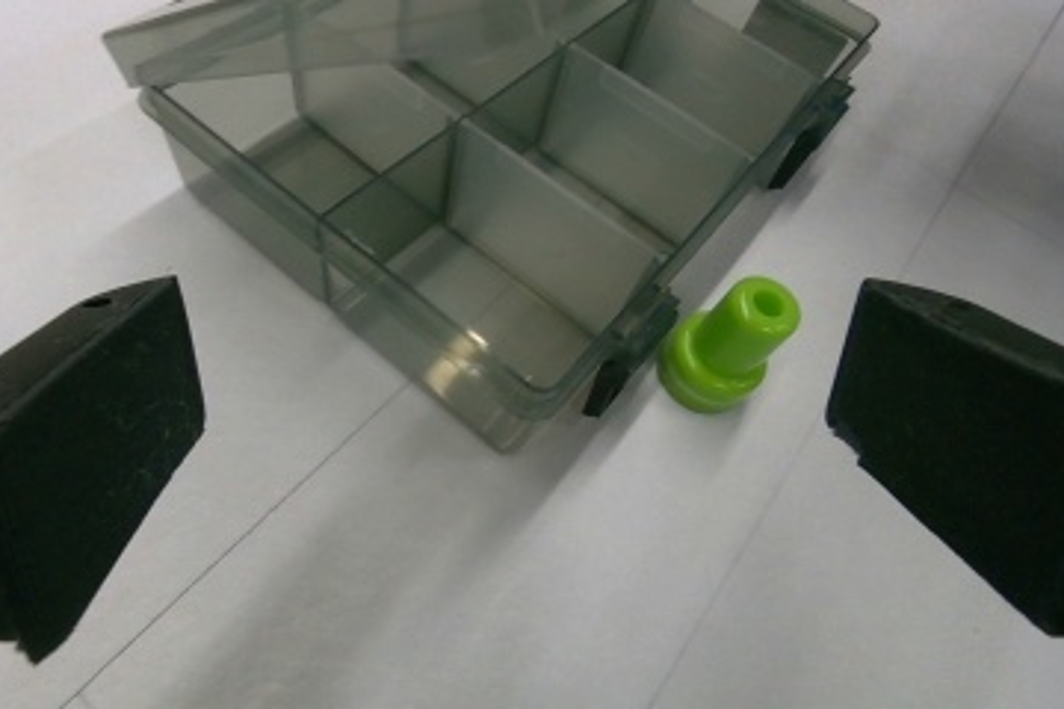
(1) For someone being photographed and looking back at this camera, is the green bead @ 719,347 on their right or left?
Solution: Left
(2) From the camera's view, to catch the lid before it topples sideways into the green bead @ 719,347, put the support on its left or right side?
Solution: Right
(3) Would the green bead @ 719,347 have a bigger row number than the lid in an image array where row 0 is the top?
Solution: Yes
